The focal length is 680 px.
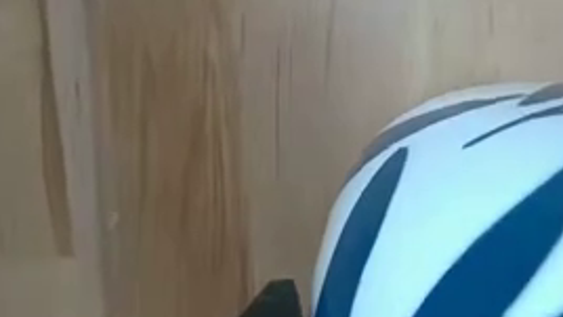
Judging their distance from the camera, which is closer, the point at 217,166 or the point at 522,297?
the point at 522,297

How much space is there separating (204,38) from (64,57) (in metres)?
0.034

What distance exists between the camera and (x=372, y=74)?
0.157 m

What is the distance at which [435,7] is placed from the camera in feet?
0.506

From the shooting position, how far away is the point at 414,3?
154mm

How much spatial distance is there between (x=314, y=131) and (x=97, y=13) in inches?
2.25

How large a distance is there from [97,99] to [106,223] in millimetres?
30

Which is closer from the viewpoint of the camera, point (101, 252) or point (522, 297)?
point (522, 297)

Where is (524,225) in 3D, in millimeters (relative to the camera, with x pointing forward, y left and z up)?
(70, -25, -7)

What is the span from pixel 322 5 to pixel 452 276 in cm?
9.8

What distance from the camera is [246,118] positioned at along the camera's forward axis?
15.9 cm

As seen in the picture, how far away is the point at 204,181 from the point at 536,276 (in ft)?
0.352

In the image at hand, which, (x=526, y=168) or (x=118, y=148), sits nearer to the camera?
(x=526, y=168)

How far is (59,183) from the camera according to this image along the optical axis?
0.537ft

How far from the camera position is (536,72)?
15.4cm

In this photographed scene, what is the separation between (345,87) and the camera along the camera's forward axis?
157 mm

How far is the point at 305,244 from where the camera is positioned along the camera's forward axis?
0.529 ft

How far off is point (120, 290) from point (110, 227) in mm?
16

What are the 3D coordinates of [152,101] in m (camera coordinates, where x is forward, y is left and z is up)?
(0.160, 0.030, 0.013)

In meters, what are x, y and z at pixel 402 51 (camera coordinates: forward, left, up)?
(0.156, -0.027, 0.024)

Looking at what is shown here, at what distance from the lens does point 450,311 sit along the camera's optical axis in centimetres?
6.6
